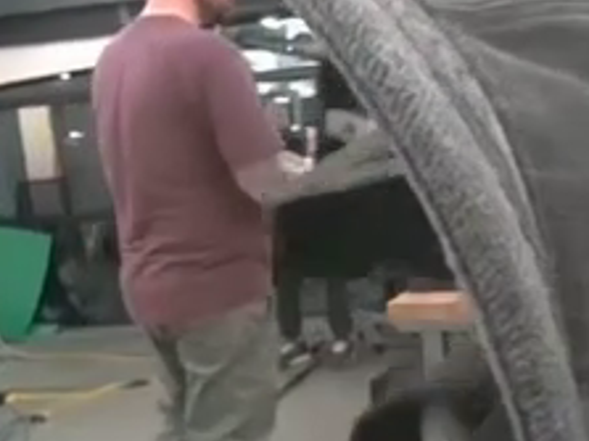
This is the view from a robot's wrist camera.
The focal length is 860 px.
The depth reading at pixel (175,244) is 1.95m.
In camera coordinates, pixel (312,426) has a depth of 3.58m.
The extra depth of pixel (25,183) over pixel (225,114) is 3.61m.
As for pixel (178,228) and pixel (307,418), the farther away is pixel (307,418).
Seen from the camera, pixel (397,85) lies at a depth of 0.08m.
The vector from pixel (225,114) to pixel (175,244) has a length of 0.30m.
